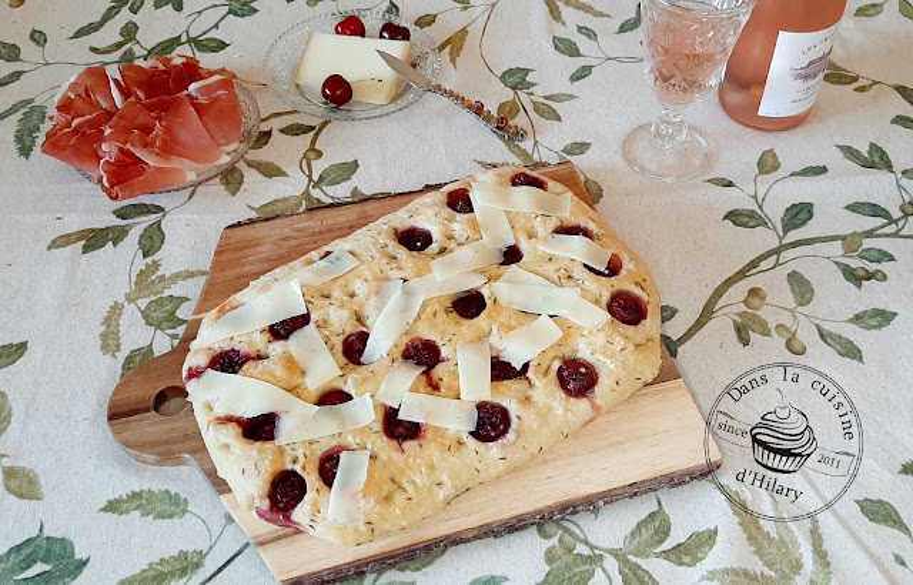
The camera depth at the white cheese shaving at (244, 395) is 72.2 cm.
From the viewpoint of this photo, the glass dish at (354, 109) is 95.2 cm away.
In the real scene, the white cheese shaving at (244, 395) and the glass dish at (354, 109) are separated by 30.5 cm, point to point.
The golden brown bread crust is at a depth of 70.7 cm.
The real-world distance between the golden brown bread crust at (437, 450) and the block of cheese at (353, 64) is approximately 36.7 cm.
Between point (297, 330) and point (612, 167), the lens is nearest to point (297, 330).
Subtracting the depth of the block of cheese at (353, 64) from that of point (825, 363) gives -15.8 cm.
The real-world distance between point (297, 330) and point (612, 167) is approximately 29.0 cm.
